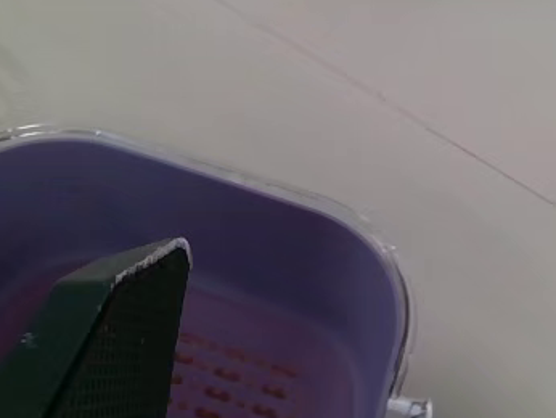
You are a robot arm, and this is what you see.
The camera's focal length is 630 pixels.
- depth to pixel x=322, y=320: 21 cm
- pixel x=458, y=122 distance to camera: 32 cm
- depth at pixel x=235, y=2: 40 cm
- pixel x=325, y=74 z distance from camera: 35 cm
